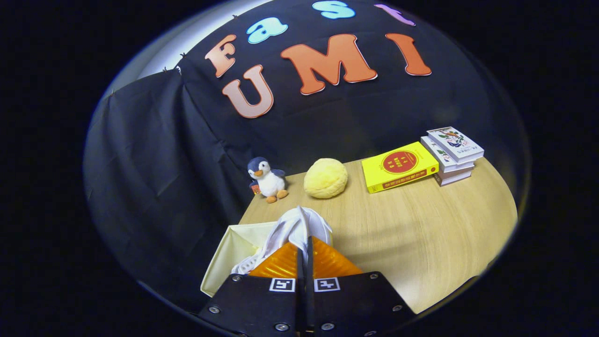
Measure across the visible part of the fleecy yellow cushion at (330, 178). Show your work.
Real span ≈ 14.9 cm
Endpoints: (304, 178), (347, 178)
Apparent span = 347 − 304 = 43 px
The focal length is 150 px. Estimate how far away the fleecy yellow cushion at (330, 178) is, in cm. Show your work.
Distance from the camera = focal length × real span ÷ apparent span = 150 × 14.9 ÷ 43 = 52.0 cm
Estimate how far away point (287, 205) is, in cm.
60.9
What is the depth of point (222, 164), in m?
0.94
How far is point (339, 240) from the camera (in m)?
0.39
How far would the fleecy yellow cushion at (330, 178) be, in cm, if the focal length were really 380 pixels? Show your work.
Distance from the camera = focal length × real span ÷ apparent span = 380 × 14.9 ÷ 43 = 131.7 cm
